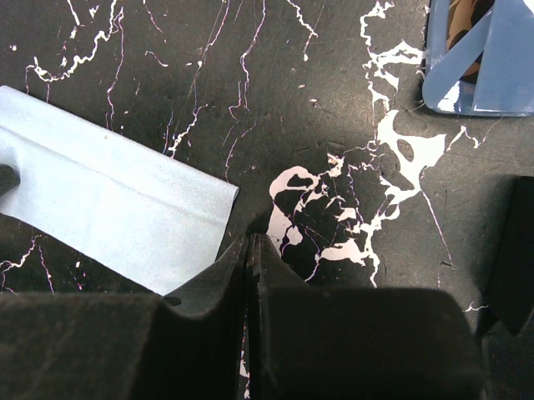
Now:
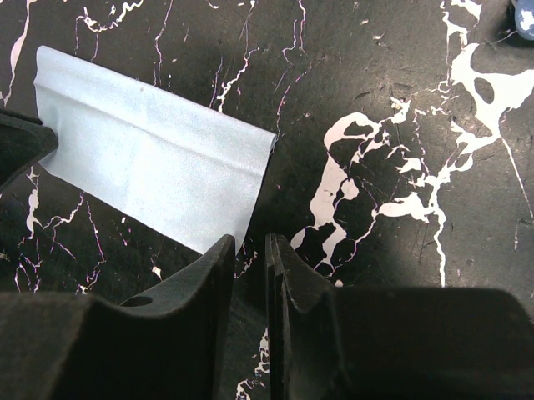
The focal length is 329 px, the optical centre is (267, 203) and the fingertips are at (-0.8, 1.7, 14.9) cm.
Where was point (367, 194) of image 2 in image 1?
[310, 240]
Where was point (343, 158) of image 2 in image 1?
[287, 207]
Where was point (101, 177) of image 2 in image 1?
[62, 218]
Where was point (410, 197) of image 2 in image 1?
[348, 242]
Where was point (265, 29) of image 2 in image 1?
[212, 88]
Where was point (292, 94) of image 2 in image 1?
[239, 148]
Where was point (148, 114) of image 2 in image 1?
[112, 161]
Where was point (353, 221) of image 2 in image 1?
[298, 264]
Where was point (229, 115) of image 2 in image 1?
[190, 166]
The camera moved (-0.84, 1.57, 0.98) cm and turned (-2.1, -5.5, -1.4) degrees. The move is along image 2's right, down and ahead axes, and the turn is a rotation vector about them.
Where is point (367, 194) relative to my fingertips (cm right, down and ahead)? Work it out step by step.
Same point in image 1: (310, 240)
Lens distortion: small
Corrected for the turn = (310, 240) rotated by (2.1, 5.5, 1.4) degrees = (342, 230)
Disparity in y = 230 - 194 = 36 px
Pixels from centre = 230 - 203 = 27 px
Depth = (focal length · move down - pixels from centre · move ahead) / disparity = (329 · 1.57 - 27 · 0.98) / 36 = (516.53 - 26.46) / 36 = 490.07 / 36 = 13.6 cm
Right of the camera = (x - centre x) · depth / focal length = (367 - 267) · 13.6 / 329 = 4.1 cm
Down from the camera = (y - centre y) · depth / focal length = (194 - 203) · 13.6 / 329 = -0.4 cm
Offset = (right, down, depth) - fingertips = (4.1, -0.4, 13.6) - (-0.8, 1.7, 14.9) = (4.9, -2.1, -1.3) cm
Would closing now pinch that exact spot? no
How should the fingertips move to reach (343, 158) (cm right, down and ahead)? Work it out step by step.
Same point in image 1: (287, 207)
Lens distortion: small
Corrected for the turn = (287, 207) rotated by (2.1, 5.5, 1.4) degrees = (319, 196)
Disparity in y = 196 - 158 = 38 px
Pixels from centre = 196 - 203 = -7 px
Depth = (focal length · move down - pixels from centre · move ahead) / disparity = (329 · 1.57 - (-7) · 0.98) / 38 = (516.53 - (-6.86)) / 38 = 523.39 / 38 = 13.8 cm
Right of the camera = (x - centre x) · depth / focal length = (343 - 267) · 13.8 / 329 = 3.2 cm
Down from the camera = (y - centre y) · depth / focal length = (158 - 203) · 13.8 / 329 = -1.9 cm
Offset = (right, down, depth) - fingertips = (3.2, -1.9, 13.8) - (-0.8, 1.7, 14.9) = (4.0, -3.6, -1.1) cm
Would closing now pinch that exact spot? no
